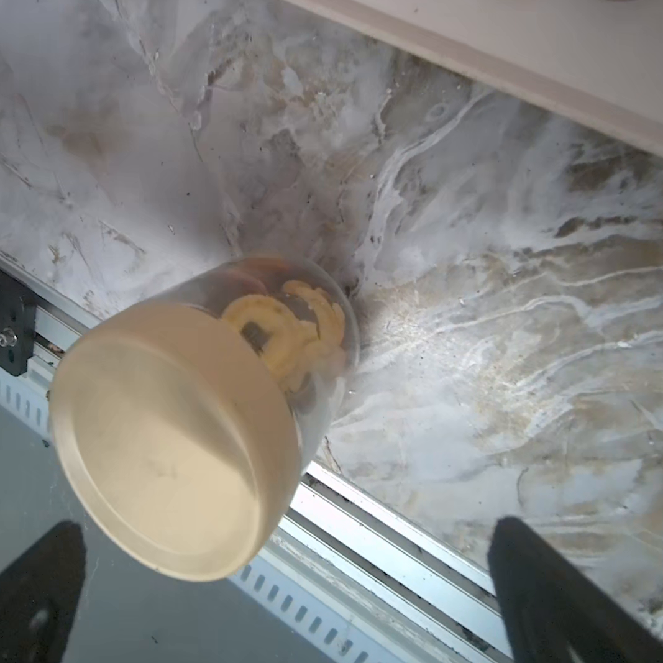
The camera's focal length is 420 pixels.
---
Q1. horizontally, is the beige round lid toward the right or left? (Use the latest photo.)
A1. left

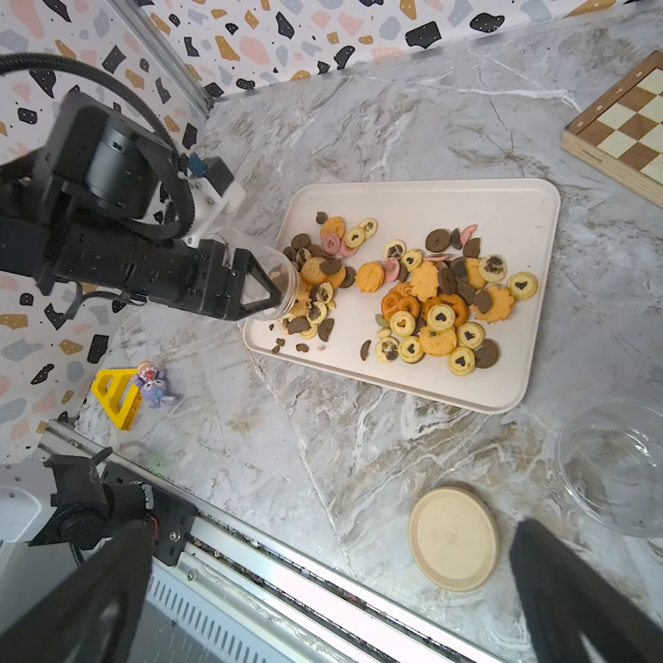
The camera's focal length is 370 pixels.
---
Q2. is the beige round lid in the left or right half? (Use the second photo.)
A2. right

